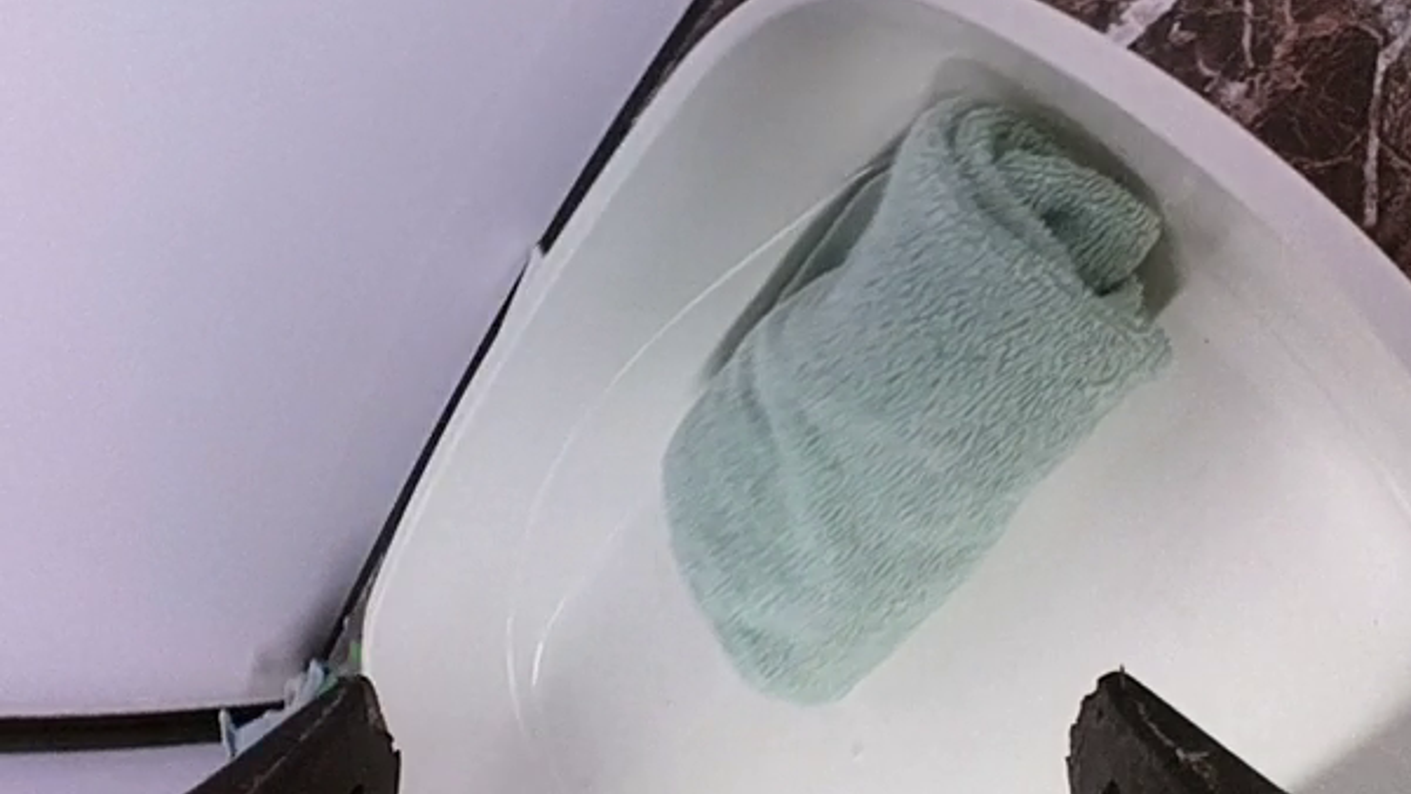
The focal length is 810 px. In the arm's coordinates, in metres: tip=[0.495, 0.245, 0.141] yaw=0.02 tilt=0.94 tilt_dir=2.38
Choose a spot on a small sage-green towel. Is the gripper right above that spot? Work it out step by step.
Small sage-green towel: pixel (905, 391)
Where the gripper would land: (1077, 591)
Gap right in the image ~ -0.015 m
Gap up in the image ~ 0.048 m
Image right, in the arm's axes = (cos(yaw), sin(yaw)) = (cos(0.02), sin(0.02)) = (1.000, 0.020)
Image up, in the arm's axes = (-sin(yaw), cos(yaw)) = (-0.020, 1.000)
Move = gap right * image right + gap up * image up = -0.015 * (1.000, 0.020) + 0.048 * (-0.020, 1.000) = (-0.016, 0.048) m
Target = tip + move = (0.495, 0.245) + (-0.016, 0.048) = (0.479, 0.293) m
Distance to move = sqrt((-0.016)**2 + 0.048**2) = 0.051 m
Lined up (within 0.02 m)? 0.051 >= 0.02, so no
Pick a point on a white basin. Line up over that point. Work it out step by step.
White basin: pixel (1315, 536)
Where the gripper would land: (1077, 591)
Gap right in the image ~ 0.059 m
Gap up in the image ~ 0.013 m
Image right, in the arm's axes = (cos(yaw), sin(yaw)) = (cos(0.02), sin(0.02)) = (1.000, 0.020)
Image up, in the arm's axes = (-sin(yaw), cos(yaw)) = (-0.020, 1.000)
Move = gap right * image right + gap up * image up = 0.059 * (1.000, 0.020) + 0.013 * (-0.020, 1.000) = (0.059, 0.014) m
Target = tip + move = (0.495, 0.245) + (0.059, 0.014) = (0.554, 0.259) m
Distance to move = sqrt(0.059**2 + 0.014**2) = 0.061 m
Lined up before moving (within 0.02 m)? 0.061 >= 0.02, so no
